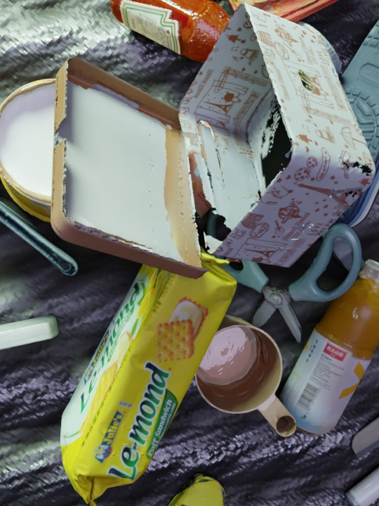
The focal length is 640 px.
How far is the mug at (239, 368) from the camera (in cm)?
65.1
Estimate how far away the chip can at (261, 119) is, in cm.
65.8
